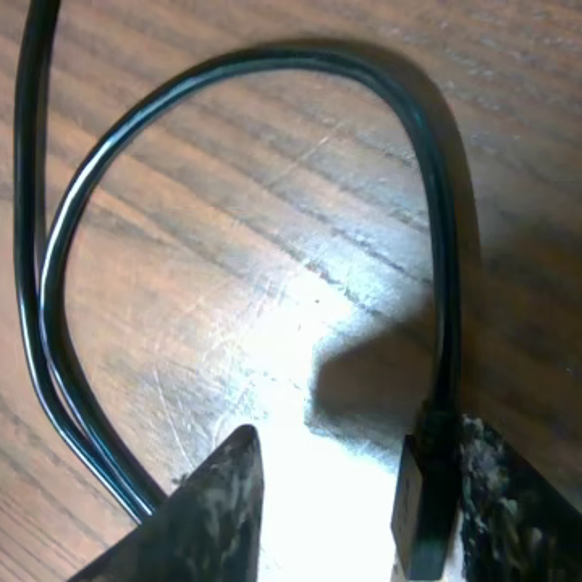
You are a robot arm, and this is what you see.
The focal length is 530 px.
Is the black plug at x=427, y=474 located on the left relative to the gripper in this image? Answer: Nope.
